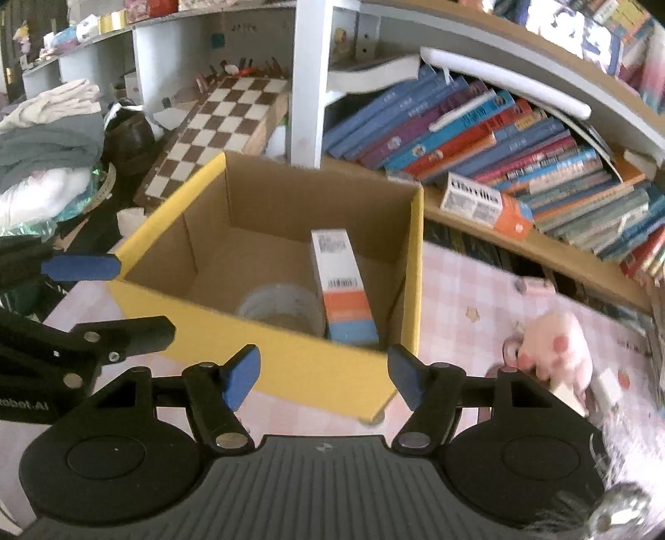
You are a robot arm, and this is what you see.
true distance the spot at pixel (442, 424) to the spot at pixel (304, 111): 40.5 cm
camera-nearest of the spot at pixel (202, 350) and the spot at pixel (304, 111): the spot at pixel (202, 350)
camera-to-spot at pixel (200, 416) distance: 6.2 cm
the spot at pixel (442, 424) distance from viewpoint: 6.1 cm
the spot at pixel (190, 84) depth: 59.2 cm
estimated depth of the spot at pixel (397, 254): 37.8 cm
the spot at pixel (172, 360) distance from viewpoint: 28.3 cm
